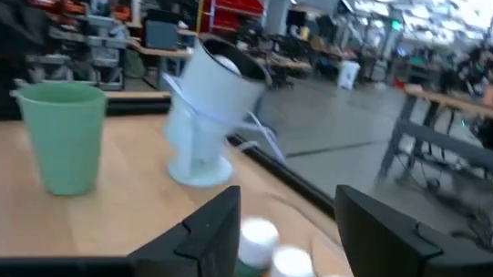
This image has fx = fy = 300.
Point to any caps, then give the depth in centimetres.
(275, 255), 18.9 cm
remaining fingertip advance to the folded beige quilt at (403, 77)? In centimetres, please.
I can't see the folded beige quilt here.
